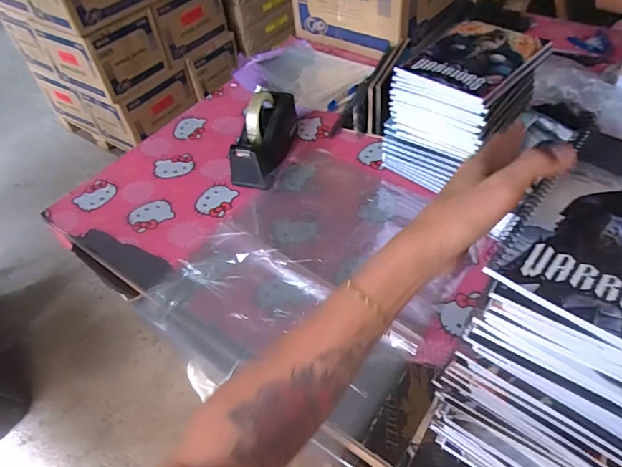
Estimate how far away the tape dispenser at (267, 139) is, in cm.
87.2
